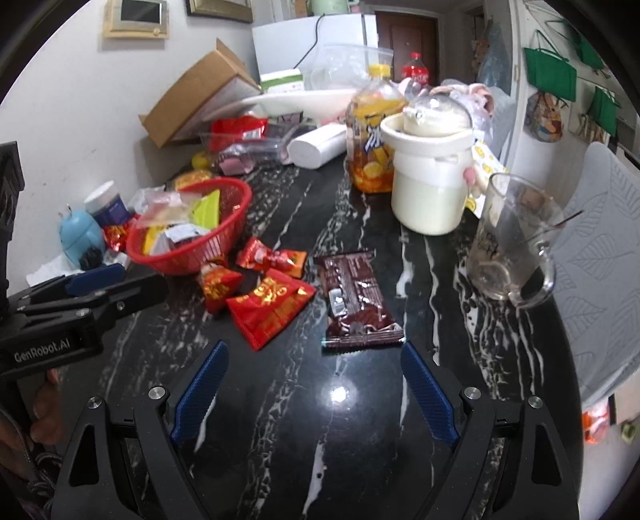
Operator: What depth would a depth sensor at the camera report for the brown chocolate packet at (361, 320)? No need to be exact. Don't use digits.
Robot: One hundred ninety-one millimetres.
Operator: What depth would a depth sensor at the camera report for the red pack at (261, 313)? No need to be exact. Don't use digits.
Robot: Two hundred five millimetres.
Operator: What depth would a depth sensor at the camera report for the white pot at (430, 194)? No need to be exact. Don't use digits.
Robot: Two hundred thirty-four millimetres.
Operator: What depth would a depth sensor at the camera report for the red basket at (187, 259)? No need to be exact. Don't use digits.
Robot: Two hundred thirty-four millimetres.
Operator: Width of the red pack at (261, 313) please. No need to be exact. Don't use digits.
Robot: Forty-four millimetres.
